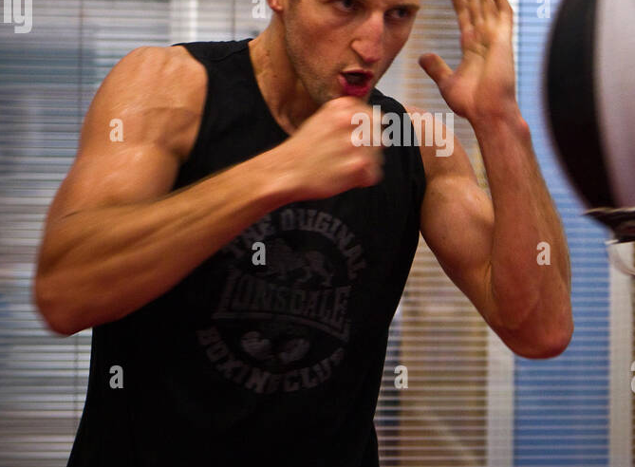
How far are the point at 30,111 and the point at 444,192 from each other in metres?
1.08

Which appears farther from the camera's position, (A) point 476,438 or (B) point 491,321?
(A) point 476,438

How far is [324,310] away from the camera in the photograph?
3.55 feet

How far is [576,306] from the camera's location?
6.20 ft

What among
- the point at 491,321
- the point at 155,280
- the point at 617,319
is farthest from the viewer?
the point at 617,319

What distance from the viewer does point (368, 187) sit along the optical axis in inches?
43.7

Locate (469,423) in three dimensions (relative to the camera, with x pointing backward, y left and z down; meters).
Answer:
(-1.90, -0.32, 0.40)

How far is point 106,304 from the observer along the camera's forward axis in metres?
0.91

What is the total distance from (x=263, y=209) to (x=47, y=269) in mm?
241

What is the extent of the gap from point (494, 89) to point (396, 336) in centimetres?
103

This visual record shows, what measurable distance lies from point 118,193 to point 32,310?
1.06 meters

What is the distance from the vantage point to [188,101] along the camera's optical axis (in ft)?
3.46

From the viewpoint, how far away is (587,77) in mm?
865

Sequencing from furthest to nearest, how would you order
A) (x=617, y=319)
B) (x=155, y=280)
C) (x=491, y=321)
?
(x=617, y=319) → (x=491, y=321) → (x=155, y=280)

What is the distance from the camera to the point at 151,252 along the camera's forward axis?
88 cm

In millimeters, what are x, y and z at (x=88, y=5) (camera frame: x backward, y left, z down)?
(-1869, 468, -470)

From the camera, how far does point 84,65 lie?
1.89 metres

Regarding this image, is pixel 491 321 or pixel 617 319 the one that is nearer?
pixel 491 321

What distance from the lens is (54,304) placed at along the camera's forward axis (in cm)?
93

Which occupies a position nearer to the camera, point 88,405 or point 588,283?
point 88,405

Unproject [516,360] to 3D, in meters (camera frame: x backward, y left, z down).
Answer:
(-1.89, -0.42, 0.27)

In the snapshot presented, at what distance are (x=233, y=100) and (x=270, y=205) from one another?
0.86ft

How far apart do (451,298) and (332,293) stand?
0.85 metres
